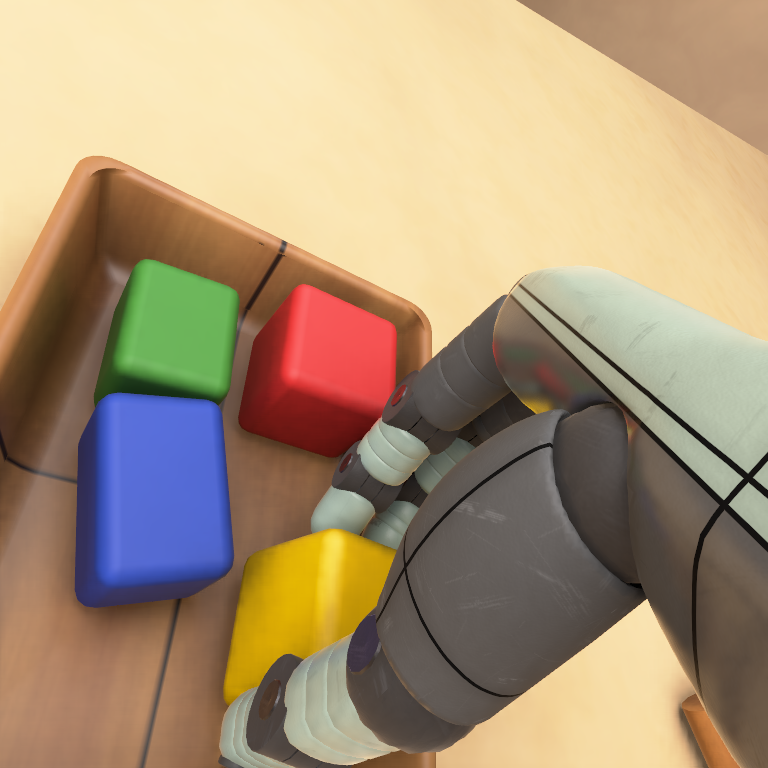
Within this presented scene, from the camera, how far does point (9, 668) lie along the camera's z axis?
0.170 meters

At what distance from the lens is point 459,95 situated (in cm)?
54.9

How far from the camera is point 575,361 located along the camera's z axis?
0.106 meters

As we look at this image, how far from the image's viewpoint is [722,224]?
0.908 m

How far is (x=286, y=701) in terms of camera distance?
13.2 centimetres

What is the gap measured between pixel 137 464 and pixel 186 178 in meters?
0.185

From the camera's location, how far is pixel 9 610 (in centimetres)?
17.6

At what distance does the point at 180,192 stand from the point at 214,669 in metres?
0.175

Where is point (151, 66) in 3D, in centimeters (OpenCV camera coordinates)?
(-12.8, -17.5, 32.7)

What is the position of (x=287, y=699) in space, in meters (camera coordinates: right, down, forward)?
(-0.021, 0.070, 0.132)

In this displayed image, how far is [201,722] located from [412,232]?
12.24 inches

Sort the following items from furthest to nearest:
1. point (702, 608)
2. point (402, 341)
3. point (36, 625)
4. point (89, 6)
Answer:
point (89, 6) > point (402, 341) > point (36, 625) > point (702, 608)

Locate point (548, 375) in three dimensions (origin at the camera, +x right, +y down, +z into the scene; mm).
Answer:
(32, -2, 115)

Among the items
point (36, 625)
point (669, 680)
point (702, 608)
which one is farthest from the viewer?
point (669, 680)

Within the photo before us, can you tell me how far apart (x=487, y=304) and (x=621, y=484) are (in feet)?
1.132

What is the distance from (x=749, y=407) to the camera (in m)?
0.073

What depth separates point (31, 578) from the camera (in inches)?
7.20

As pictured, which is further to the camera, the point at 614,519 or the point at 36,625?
the point at 36,625

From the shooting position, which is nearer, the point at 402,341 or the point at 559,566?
the point at 559,566

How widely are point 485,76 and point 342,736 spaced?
0.632 meters

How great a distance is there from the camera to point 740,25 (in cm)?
243.5

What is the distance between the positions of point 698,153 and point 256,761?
3.809 feet

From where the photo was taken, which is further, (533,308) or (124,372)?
(124,372)
